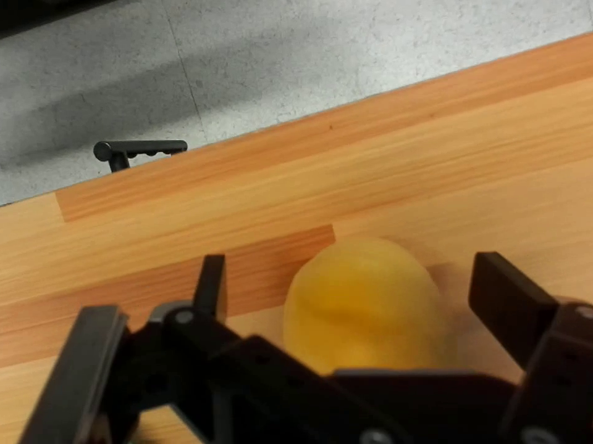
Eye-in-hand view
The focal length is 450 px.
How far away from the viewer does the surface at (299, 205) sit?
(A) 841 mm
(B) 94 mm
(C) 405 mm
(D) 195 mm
(D) 195 mm
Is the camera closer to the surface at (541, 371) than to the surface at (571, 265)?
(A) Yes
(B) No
(A) Yes
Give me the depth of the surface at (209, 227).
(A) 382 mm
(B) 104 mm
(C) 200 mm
(C) 200 mm
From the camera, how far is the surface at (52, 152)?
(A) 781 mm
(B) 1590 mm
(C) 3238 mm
(A) 781 mm
